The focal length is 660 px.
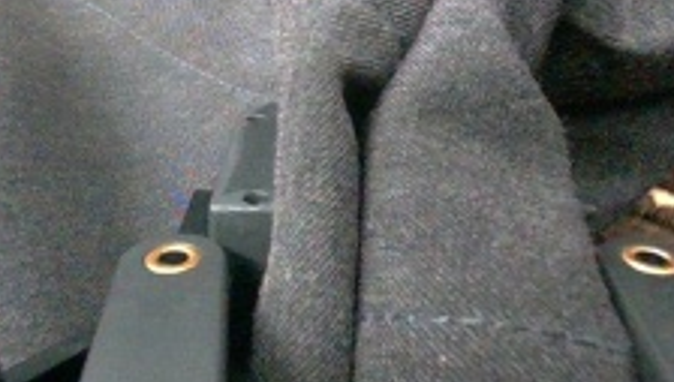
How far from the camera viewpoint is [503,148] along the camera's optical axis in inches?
2.95

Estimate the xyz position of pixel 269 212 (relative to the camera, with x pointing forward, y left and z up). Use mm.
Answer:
(84, 9, -3)

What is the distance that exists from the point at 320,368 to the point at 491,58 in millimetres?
40

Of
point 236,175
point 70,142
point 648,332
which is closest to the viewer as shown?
point 648,332

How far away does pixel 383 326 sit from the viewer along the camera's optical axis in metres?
0.070

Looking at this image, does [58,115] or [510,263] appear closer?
[510,263]

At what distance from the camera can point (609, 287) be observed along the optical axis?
7.5 centimetres

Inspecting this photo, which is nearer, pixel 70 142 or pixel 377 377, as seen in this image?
pixel 377 377

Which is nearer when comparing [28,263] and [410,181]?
[410,181]

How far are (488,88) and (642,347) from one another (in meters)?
0.031

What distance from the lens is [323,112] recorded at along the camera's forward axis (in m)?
0.081

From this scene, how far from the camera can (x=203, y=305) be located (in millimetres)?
71

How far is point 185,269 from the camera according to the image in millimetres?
77

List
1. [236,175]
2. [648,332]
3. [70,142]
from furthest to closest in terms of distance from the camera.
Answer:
[70,142]
[236,175]
[648,332]

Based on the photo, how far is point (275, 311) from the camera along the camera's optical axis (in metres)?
0.074

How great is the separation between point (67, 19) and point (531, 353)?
0.417 ft

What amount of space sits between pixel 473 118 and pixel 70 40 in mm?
105

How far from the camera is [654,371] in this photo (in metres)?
0.064

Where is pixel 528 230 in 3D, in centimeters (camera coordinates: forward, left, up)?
(7.2, -2.0, -0.4)

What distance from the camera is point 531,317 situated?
6.7 cm

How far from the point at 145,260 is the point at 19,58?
0.237 feet

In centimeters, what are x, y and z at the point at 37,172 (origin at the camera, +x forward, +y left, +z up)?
(11.5, 5.4, 0.3)
